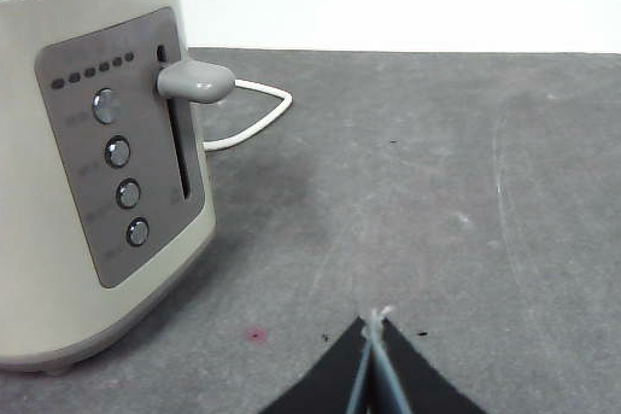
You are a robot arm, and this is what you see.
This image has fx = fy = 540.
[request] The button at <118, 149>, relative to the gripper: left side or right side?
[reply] left
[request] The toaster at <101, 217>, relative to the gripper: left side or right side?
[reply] left
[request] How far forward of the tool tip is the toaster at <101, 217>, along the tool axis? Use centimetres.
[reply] 10.5 centimetres
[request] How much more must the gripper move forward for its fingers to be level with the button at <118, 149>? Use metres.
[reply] 0.116 metres
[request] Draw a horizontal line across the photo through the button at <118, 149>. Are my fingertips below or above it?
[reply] below
